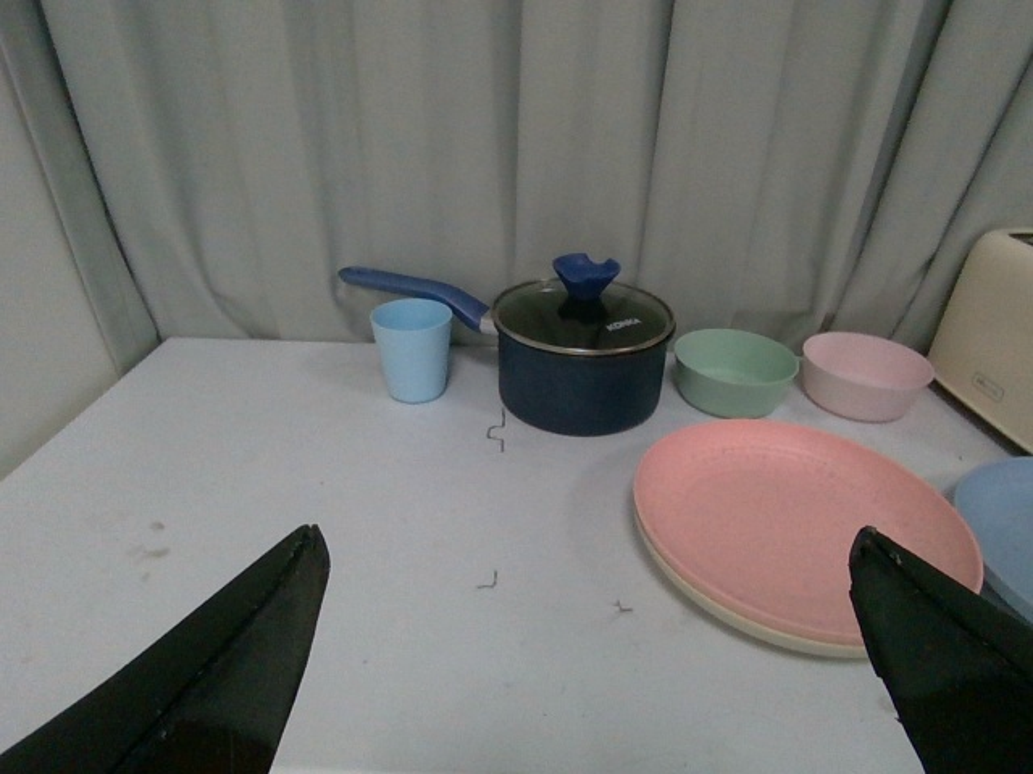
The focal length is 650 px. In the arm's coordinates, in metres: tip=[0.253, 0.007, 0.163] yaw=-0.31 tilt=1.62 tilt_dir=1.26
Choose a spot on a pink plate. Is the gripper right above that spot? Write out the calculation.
Pink plate: at (754, 507)
Where the gripper would land: below the picture
Error right in the picture ≈ 0.185 m
Error up in the picture ≈ 0.314 m
Picture right, in the arm's axes = (cos(yaw), sin(yaw)) = (cos(-0.31), sin(-0.31)) = (0.952, -0.305)
Picture up, in the arm's axes = (-sin(yaw), cos(yaw)) = (0.305, 0.952)
Move = error right × picture right + error up × picture up = 0.185 × (0.952, -0.305) + 0.314 × (0.305, 0.952) = (0.272, 0.243) m
Goal = tip + move = (0.253, 0.007) + (0.272, 0.243) = (0.525, 0.250) m
Distance to move = √(0.272² + 0.243²) = 0.365 m
Lined up (within 0.02 m)? 0.365 ≥ 0.02, so no
